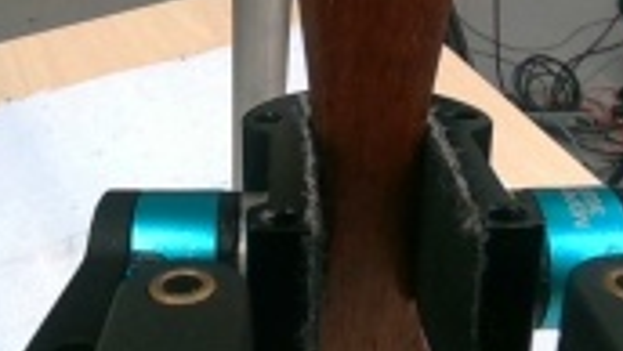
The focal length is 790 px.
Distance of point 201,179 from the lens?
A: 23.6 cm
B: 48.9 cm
B
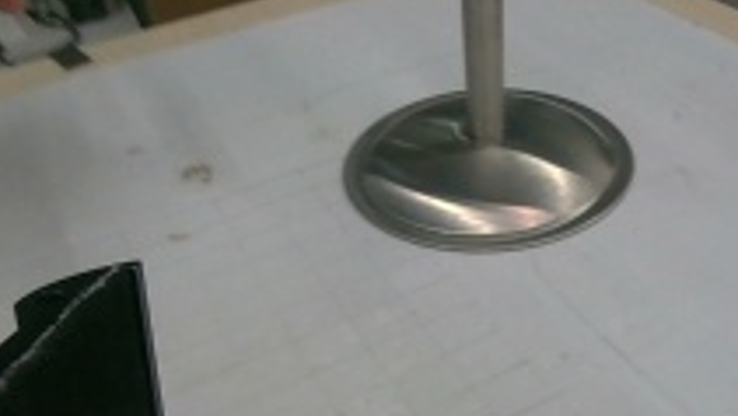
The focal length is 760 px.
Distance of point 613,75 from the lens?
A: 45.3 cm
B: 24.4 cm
A
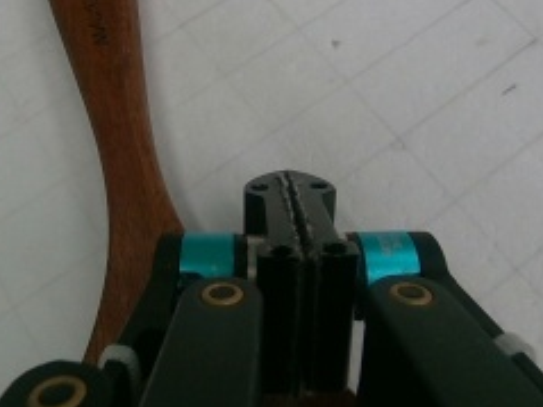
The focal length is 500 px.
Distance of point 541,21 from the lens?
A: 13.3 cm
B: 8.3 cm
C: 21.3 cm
A
